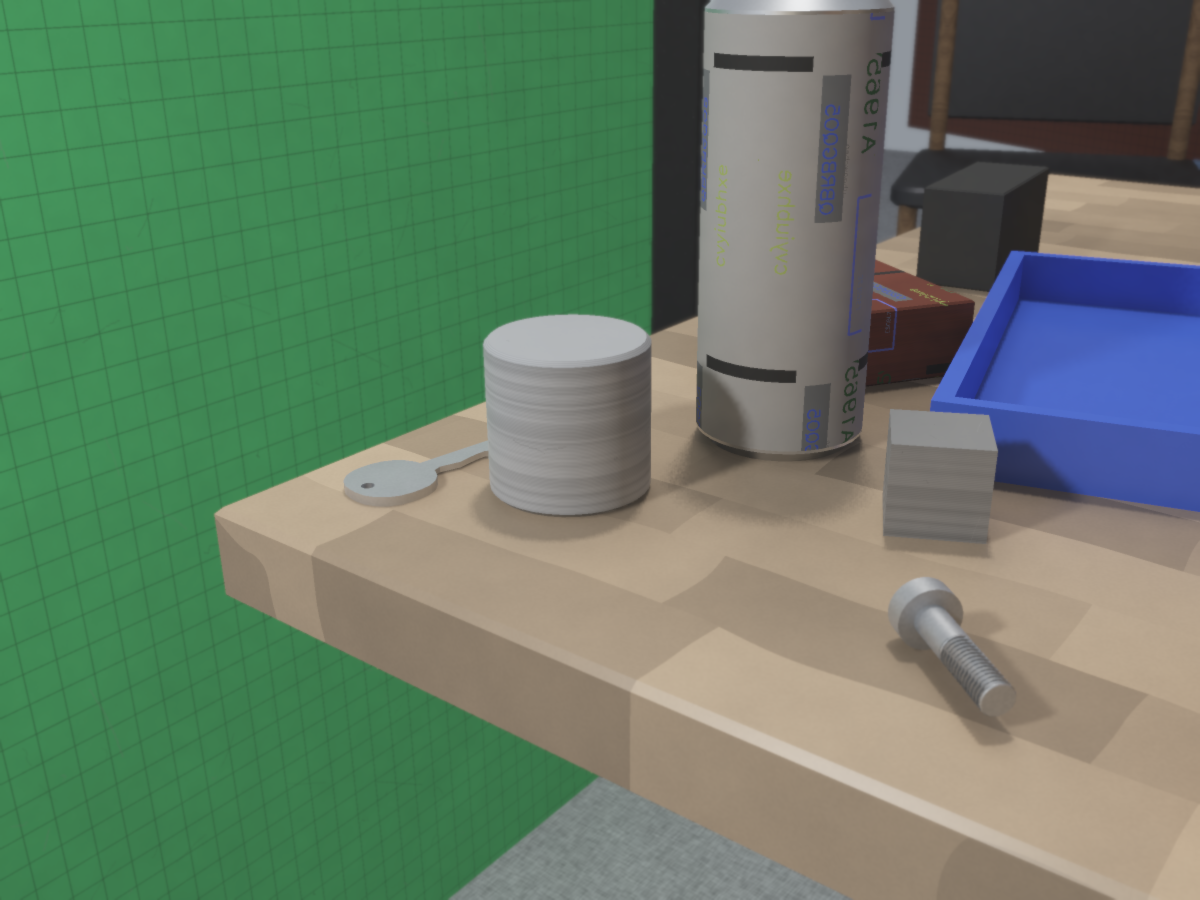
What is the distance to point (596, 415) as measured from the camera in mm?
321

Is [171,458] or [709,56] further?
[171,458]

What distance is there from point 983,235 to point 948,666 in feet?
1.118

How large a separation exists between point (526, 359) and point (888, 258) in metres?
0.346

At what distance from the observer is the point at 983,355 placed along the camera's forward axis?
41.7cm

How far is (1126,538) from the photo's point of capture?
31.7 centimetres

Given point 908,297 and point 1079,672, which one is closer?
point 1079,672

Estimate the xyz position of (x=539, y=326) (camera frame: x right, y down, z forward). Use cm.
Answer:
(-1.7, -3.6, 34.5)

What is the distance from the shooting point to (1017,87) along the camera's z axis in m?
2.000

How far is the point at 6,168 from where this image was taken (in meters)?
0.617

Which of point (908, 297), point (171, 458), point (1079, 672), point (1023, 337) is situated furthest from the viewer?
point (171, 458)

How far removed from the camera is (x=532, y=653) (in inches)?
10.76

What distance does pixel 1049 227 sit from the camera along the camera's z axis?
677 mm

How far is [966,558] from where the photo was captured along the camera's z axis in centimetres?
30.8

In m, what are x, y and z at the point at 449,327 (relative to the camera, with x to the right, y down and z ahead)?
(-0.113, -0.092, 0.902)

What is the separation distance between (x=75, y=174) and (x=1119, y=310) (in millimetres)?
529

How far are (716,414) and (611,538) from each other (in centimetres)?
6.8
